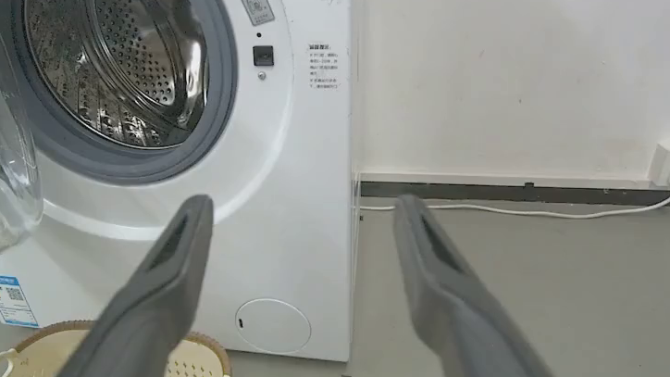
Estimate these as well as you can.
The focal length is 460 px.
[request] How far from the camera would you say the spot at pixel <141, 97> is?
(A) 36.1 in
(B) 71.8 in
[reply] A
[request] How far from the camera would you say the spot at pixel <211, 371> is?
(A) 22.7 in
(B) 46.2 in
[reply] A
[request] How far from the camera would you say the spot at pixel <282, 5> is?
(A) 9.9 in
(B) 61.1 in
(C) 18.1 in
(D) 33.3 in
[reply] C
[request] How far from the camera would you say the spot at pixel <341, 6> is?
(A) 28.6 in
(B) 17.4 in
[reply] B
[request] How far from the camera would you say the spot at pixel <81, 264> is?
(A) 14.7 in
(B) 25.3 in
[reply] B
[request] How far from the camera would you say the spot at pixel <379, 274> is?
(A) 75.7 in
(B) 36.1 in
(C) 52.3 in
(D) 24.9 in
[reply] B
